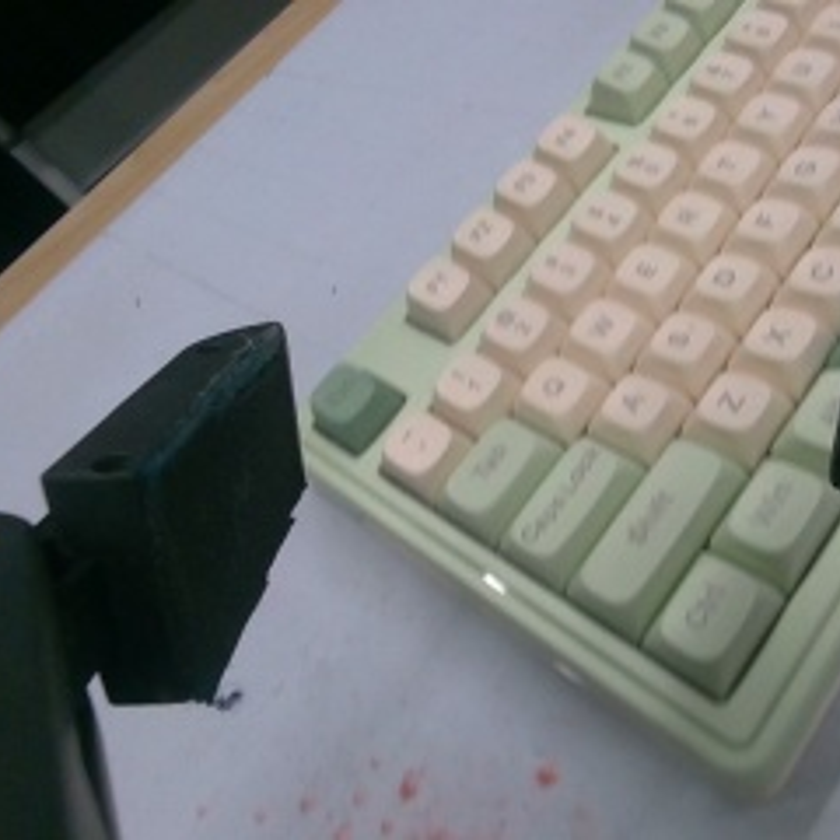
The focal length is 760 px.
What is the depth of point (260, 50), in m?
0.45
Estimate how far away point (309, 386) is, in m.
0.25
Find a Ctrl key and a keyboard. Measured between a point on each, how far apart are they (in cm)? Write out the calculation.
Ctrl key: pixel (712, 628), depth ≈ 13.5 cm
Keyboard: pixel (824, 166), depth ≈ 18.3 cm
Difference in the image plane ≈ 10.6 cm
Depth difference = 18.3 − 13.5 = 4.8 cm
Straight-line distance = √(difference in the image plane² + depth difference²) = √(10.6² + 4.8²) = 11.6 cm
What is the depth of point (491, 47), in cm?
33.1
